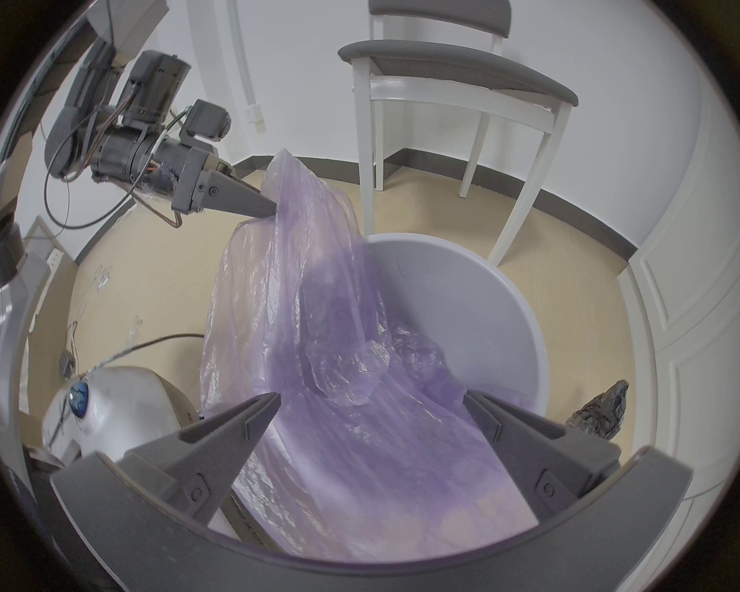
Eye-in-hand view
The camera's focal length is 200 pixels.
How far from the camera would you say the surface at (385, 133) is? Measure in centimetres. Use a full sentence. In this image, the depth of the surface at (385, 133) is roughly 62.8 centimetres.
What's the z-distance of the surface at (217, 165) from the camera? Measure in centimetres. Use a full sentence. The surface at (217, 165) is at a depth of 12.8 centimetres.
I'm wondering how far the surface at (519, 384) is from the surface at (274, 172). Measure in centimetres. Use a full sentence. The estimated distance from the surface at (519, 384) to the surface at (274, 172) is 25.7 centimetres.
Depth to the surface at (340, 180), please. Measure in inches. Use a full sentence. Seen from the camera, the surface at (340, 180) lies at a depth of 30.4 inches.
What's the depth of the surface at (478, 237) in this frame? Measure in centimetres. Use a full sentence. The distance from the camera to the surface at (478, 237) is 55.5 centimetres.
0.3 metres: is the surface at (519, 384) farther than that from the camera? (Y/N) N
